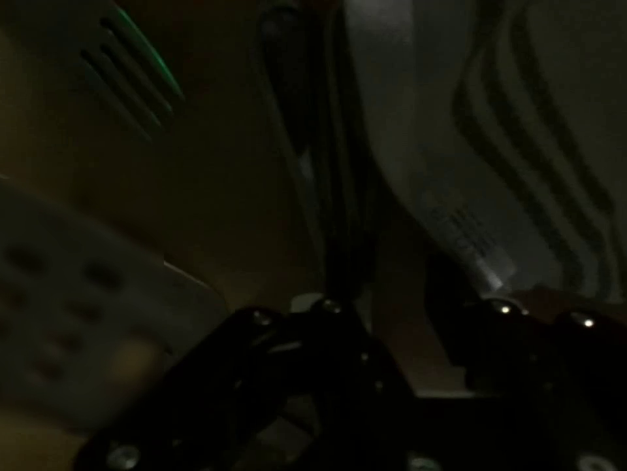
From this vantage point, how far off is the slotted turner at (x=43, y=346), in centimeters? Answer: 19.0 cm
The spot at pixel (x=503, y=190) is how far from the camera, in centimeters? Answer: 13.5 cm
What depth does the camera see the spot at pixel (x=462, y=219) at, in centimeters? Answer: 14.3 cm
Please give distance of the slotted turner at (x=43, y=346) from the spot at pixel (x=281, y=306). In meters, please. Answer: 0.097 m
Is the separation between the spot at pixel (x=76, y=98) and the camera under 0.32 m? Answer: Yes
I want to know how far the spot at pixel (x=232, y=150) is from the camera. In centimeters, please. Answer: 16.7 cm
